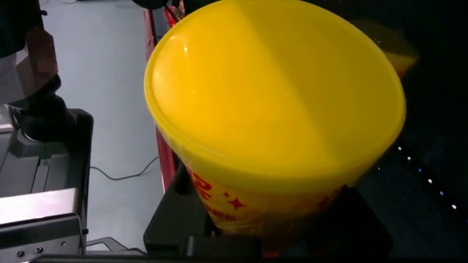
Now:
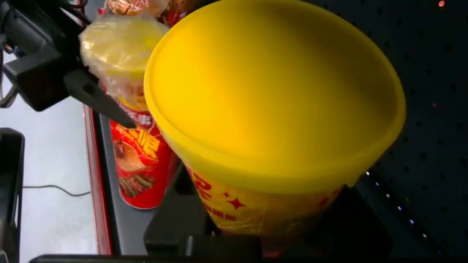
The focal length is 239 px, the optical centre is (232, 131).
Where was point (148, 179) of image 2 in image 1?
hidden
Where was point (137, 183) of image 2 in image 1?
hidden
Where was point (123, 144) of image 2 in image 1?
hidden
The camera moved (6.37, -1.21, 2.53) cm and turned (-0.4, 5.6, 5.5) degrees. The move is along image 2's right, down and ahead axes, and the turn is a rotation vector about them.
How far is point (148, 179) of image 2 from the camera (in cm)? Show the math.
Same point in image 1: hidden, so can't triangulate
Estimated depth ≈ 23.3 cm
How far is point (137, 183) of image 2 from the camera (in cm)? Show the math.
Same point in image 1: hidden, so can't triangulate
Estimated depth ≈ 23.7 cm
